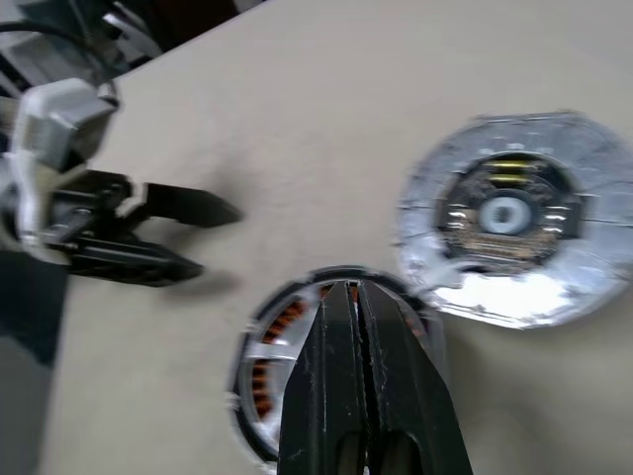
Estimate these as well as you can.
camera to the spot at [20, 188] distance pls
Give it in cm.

About 22.9 centimeters.

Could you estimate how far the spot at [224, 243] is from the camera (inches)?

About 11.2 inches.

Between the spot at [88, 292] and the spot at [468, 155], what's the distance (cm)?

About 29.8 centimeters.

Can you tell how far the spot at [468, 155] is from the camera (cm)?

About 16.4 centimeters.

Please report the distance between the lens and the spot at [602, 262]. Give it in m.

About 0.122 meters.

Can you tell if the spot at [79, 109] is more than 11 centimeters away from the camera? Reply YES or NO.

YES.

